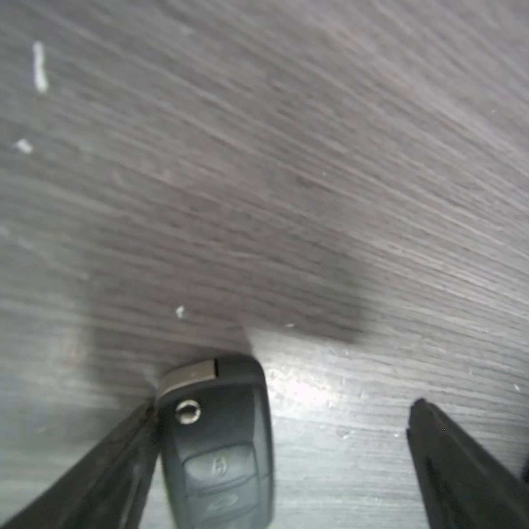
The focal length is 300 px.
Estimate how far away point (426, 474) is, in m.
0.089
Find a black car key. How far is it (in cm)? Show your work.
Pixel: (212, 404)
Opposite edges: (161, 450), (271, 439)
Apparent span = √((271 - 161)² + (450 - 439)²) = 111 px
Real span ≈ 3.1 cm
Depth = focal length × real span / apparent span = 300 × 3.1 / 111 = 8.4 cm
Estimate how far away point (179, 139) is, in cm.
7.9
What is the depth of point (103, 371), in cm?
8.7
